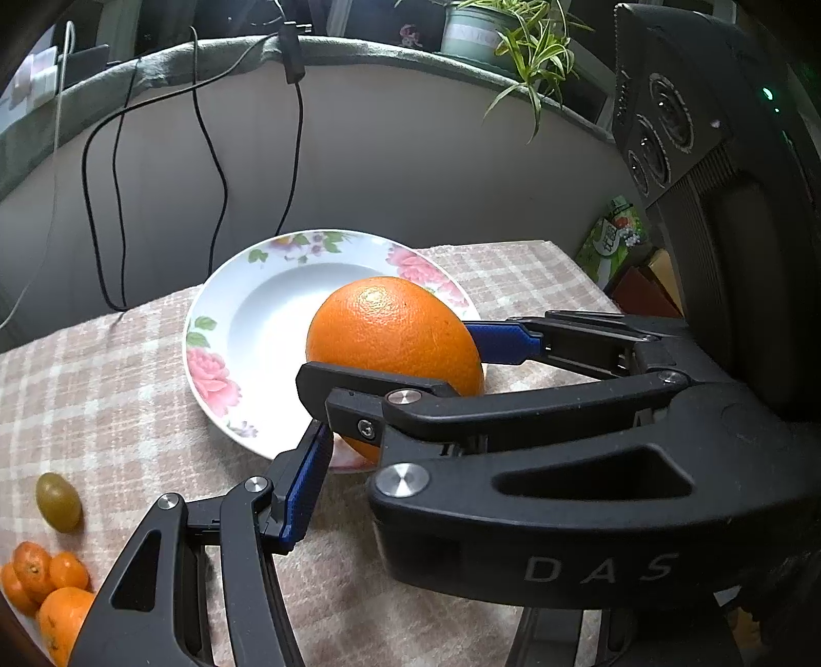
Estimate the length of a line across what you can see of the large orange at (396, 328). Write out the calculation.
Actual size ~ 5.6 cm
Edge pixels: (317, 311), (475, 346)
Size in the image = sqrt((475 - 317)**2 + (346 - 311)**2) = 162 px
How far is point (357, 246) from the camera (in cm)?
22.9
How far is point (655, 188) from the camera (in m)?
0.069
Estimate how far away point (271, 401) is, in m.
0.152
